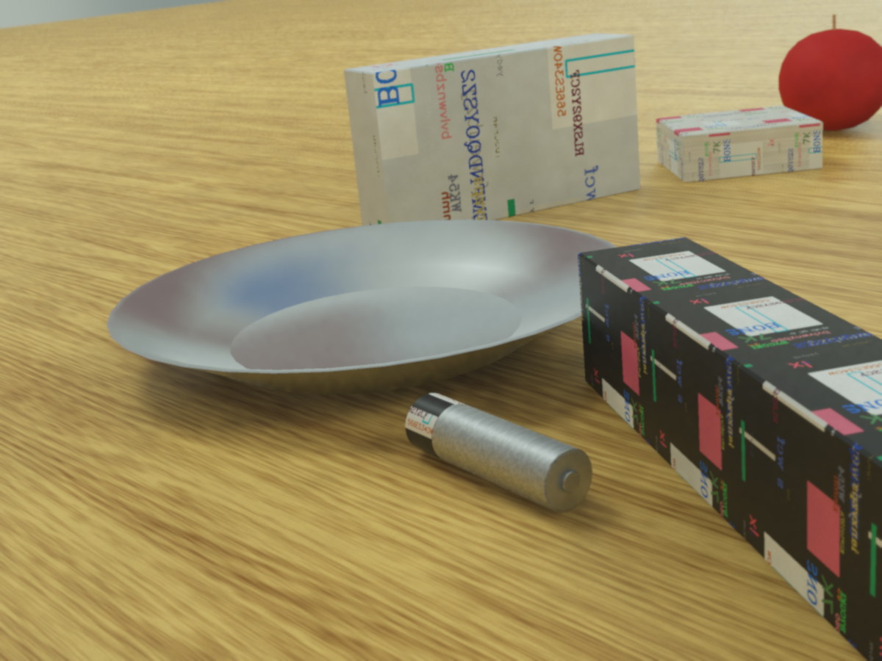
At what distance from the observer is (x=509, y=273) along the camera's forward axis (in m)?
0.53

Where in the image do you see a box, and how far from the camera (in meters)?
(495,130), 0.659 meters

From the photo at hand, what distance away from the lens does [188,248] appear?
679 millimetres

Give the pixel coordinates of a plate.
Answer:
[360, 304]

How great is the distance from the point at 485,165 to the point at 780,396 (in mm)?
409

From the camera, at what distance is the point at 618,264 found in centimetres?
38.6

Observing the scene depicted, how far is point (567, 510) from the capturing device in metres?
0.33

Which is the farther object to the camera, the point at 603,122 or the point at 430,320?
the point at 603,122

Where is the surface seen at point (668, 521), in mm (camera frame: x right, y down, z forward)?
(61, 51, 317)

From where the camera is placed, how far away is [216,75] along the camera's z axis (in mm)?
1729

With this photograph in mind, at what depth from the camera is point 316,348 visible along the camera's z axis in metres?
0.47

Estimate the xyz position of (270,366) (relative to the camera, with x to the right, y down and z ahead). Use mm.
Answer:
(-66, 14, 457)

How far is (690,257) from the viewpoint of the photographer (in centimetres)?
38.5

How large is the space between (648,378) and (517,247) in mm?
196

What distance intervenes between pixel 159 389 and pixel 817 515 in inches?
10.72

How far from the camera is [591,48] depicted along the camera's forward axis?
2.214 feet

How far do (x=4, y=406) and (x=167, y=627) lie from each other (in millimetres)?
197

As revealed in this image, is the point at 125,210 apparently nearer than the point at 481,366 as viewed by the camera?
No

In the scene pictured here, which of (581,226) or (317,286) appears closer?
(317,286)
